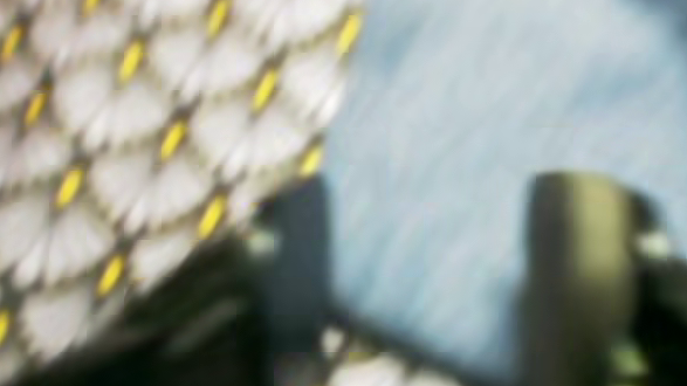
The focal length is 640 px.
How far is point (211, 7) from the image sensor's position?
0.191 metres

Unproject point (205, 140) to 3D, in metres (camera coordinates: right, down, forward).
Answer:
(-0.035, -0.013, 0.175)

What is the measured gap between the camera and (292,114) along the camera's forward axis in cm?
17.3

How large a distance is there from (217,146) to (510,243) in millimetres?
80

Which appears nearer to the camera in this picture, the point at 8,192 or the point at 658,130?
the point at 658,130

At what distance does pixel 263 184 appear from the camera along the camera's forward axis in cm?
16.6

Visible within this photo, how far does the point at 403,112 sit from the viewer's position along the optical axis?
167mm

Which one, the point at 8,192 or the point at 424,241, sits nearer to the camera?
the point at 424,241

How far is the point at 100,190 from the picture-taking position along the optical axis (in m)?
0.175

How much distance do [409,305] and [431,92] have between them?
0.185 feet

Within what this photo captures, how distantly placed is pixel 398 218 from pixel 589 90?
0.059 meters

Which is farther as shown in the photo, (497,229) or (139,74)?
(139,74)

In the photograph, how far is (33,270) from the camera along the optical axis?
169mm

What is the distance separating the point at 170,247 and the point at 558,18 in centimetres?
11.7

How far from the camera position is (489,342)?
0.141 m

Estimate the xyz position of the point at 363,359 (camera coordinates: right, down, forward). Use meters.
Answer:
(0.005, 0.039, 0.147)

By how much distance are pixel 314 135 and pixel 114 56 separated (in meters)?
0.063

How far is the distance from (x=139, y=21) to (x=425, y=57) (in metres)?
0.082

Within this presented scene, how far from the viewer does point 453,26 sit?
174mm

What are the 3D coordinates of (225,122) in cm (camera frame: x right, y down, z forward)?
(-3.0, -1.8, 17.6)

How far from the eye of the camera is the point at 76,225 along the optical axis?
0.172m
